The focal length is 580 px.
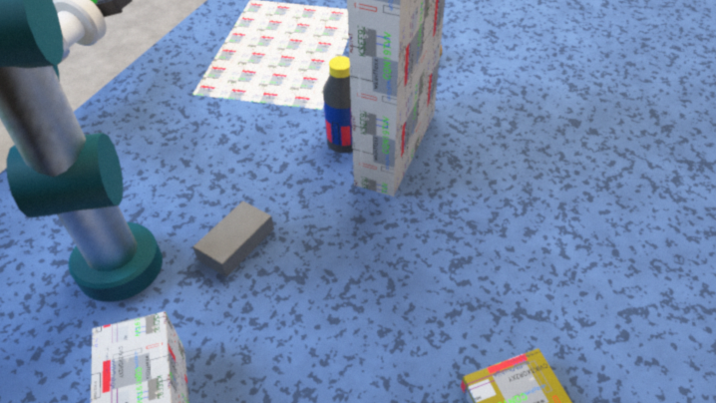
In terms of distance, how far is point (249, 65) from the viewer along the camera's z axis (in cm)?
99.9

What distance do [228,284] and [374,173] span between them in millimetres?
233

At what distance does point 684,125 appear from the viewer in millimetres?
878

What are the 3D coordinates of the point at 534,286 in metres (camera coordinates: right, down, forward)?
(0.211, 0.102, 0.687)

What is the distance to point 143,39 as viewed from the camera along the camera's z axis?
2.24 meters

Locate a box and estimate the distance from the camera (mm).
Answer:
(517, 400), 567 mm

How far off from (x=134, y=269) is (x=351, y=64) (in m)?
0.34

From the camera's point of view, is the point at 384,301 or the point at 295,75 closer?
the point at 384,301

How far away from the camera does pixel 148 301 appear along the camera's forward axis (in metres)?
0.69

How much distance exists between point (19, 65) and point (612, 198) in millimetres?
693

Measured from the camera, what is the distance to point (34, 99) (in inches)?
20.21

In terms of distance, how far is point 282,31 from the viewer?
1.07 metres

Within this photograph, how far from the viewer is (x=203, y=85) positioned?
963 millimetres

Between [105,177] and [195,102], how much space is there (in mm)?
376

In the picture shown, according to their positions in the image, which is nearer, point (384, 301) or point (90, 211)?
point (90, 211)

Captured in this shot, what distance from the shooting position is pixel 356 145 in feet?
2.45

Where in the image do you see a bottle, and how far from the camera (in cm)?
[338,106], 78.7 cm

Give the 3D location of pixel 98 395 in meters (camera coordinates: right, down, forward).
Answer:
(-0.231, 0.173, 0.531)
